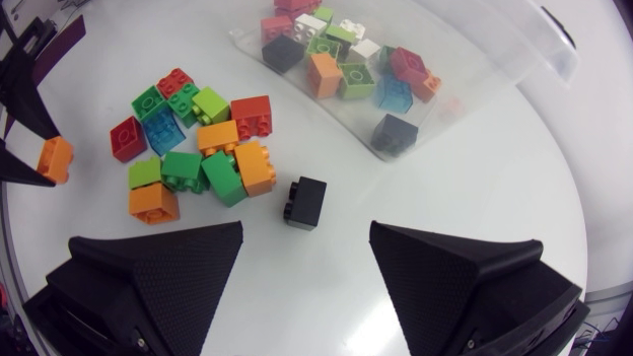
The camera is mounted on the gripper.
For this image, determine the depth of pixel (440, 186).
About 20.7cm from the camera.

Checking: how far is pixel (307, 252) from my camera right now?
That's 17.1cm.

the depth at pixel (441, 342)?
Pixel (441, 342) sits about 4.8cm away.

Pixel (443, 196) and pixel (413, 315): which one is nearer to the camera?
Pixel (413, 315).

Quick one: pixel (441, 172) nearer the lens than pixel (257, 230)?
No.

